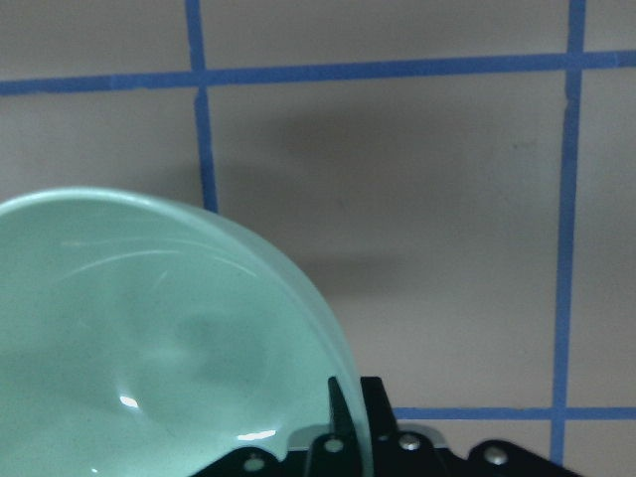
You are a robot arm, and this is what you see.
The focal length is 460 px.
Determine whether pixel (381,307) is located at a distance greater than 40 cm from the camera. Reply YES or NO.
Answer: NO
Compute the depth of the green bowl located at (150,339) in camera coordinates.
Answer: 17.9 cm
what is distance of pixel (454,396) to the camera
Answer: 32.1 cm
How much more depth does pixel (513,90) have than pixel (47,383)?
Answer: 11.7 cm
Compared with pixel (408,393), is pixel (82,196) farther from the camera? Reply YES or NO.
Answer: NO
